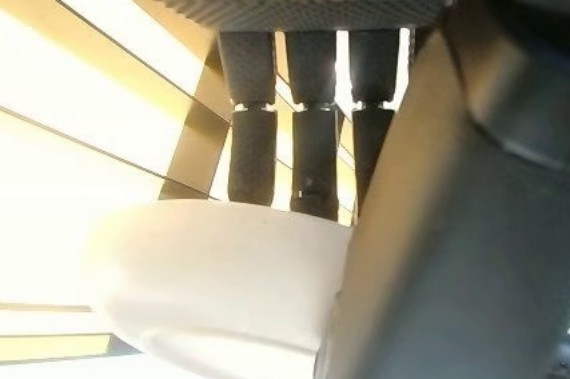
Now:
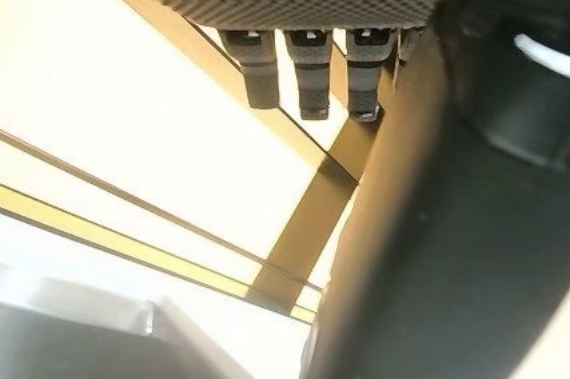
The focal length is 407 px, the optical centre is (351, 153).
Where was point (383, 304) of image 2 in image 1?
on the gripper
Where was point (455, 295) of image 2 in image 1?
on the gripper
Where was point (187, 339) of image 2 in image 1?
out of view
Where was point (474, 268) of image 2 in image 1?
on the gripper
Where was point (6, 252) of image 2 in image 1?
out of view
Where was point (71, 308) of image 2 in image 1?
out of view
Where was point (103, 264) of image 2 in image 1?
out of view
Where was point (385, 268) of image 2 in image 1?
on the gripper
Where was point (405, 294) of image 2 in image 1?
on the gripper
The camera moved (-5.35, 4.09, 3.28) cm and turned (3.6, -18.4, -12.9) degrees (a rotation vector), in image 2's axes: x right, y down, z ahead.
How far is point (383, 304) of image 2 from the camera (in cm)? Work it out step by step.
Match in image 1: it moves with the camera, so can't triangulate
Estimated depth ≈ 6.5 cm
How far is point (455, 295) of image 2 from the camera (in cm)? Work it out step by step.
Match in image 1: it moves with the camera, so can't triangulate
Estimated depth ≈ 6.1 cm
